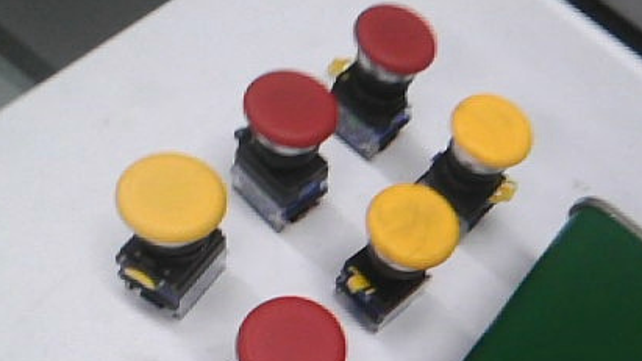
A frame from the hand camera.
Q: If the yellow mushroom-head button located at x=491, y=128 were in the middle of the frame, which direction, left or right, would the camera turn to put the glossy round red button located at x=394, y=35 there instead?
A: left
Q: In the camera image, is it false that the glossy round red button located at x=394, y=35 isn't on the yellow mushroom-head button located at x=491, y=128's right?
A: no
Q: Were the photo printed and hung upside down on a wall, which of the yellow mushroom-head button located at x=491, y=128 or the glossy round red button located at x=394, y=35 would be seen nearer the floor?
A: the glossy round red button
